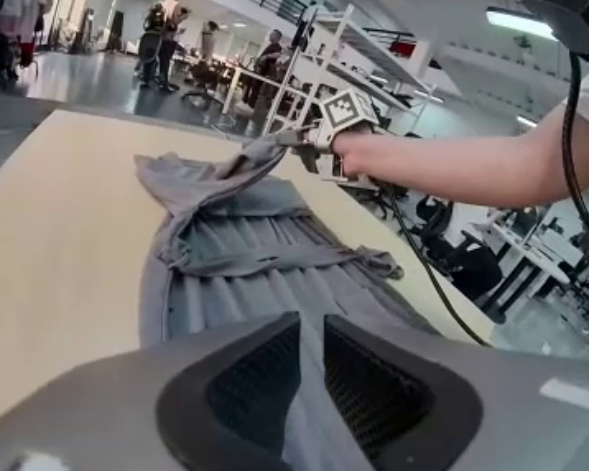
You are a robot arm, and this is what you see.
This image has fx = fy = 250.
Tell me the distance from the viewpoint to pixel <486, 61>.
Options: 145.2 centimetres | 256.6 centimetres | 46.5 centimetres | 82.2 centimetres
256.6 centimetres
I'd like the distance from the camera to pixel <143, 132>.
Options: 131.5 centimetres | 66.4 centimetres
66.4 centimetres
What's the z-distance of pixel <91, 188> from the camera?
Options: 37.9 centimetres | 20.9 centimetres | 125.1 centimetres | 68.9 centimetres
37.9 centimetres
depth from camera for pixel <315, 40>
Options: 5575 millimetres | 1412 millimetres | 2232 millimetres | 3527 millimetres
2232 millimetres
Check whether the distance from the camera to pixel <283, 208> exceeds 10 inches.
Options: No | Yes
Yes
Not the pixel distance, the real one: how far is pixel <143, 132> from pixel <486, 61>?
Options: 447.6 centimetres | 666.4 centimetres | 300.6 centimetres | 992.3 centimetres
447.6 centimetres
